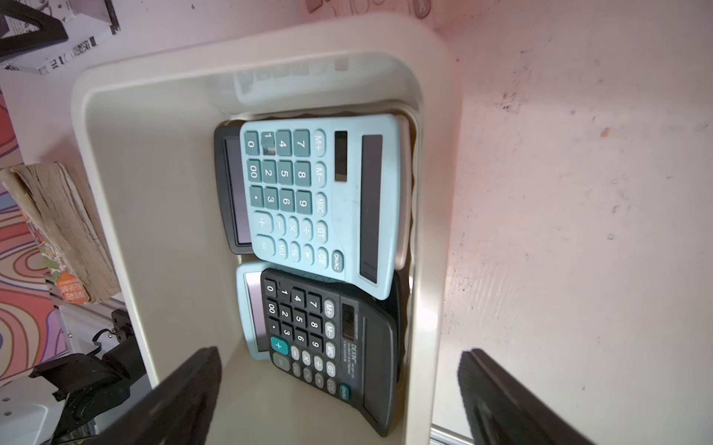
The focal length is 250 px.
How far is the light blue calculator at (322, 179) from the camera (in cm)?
18.8
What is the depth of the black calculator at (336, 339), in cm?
22.9
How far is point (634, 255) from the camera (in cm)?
19.9
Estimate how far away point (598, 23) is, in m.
0.171
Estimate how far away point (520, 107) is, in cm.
19.7
